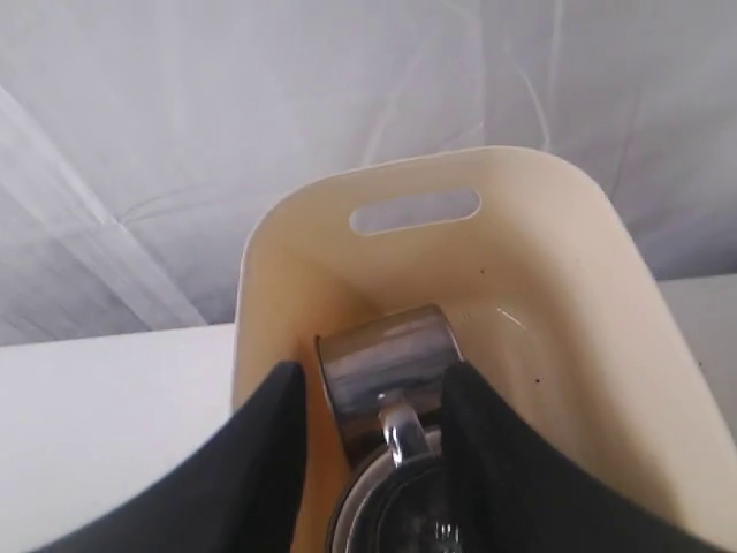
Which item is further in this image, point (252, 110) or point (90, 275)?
point (90, 275)

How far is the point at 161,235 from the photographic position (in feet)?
1.514

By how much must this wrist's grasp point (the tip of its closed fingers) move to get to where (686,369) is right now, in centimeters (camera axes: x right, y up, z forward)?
(11.9, -1.3, 9.7)

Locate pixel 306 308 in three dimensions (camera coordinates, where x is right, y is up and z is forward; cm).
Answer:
(-3.5, -3.3, 33.0)

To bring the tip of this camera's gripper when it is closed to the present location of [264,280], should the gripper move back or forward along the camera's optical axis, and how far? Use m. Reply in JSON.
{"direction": "forward", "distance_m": 0.167}

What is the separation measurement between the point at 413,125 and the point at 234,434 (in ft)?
1.001

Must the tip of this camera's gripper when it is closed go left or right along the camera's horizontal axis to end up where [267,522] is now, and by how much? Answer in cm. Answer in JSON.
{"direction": "left", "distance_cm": 2.0}

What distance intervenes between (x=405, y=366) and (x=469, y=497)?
0.191 metres

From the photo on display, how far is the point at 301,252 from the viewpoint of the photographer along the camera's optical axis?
0.321 meters

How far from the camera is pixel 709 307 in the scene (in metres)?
0.385

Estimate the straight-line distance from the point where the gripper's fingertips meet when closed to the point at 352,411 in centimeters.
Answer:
18.9

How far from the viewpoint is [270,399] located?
0.344ft

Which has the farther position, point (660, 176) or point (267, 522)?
point (660, 176)

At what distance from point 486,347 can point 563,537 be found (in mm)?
323

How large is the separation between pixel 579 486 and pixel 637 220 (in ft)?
1.359

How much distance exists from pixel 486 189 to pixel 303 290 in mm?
119

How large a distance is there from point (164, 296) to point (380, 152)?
26.8 centimetres

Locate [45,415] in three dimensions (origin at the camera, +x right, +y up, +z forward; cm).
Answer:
(-23.4, -12.0, 41.7)

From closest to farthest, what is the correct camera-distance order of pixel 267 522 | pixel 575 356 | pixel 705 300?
pixel 267 522 → pixel 575 356 → pixel 705 300

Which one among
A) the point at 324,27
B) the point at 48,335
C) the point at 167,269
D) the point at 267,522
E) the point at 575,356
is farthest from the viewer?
the point at 48,335

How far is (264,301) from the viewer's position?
0.928 ft

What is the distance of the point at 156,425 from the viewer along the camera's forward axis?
1.305 ft

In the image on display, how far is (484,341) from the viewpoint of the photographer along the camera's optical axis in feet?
1.261

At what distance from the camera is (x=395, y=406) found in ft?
0.954

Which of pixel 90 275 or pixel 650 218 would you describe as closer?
pixel 650 218

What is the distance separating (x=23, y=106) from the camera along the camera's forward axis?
0.363 meters

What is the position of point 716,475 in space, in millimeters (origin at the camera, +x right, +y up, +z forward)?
(120, -77, 196)
